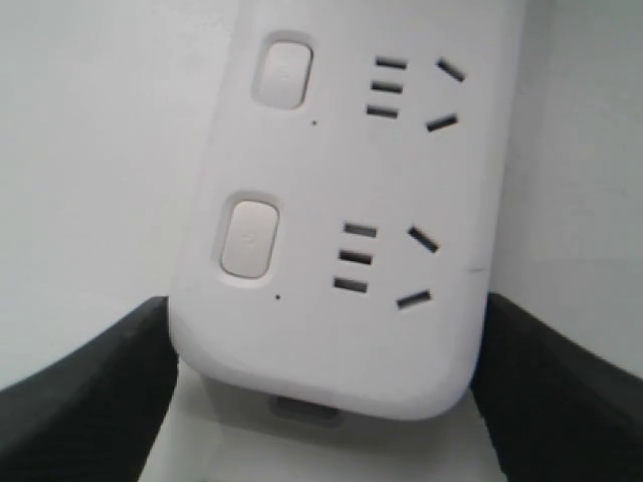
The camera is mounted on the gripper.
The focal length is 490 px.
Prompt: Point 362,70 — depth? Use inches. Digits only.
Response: 4.4

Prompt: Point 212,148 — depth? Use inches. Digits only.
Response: 4.5

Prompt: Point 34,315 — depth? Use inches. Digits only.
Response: 5.8

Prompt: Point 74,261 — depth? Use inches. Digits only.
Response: 5.9

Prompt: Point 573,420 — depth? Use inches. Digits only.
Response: 3.3

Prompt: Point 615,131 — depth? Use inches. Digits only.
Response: 5.9

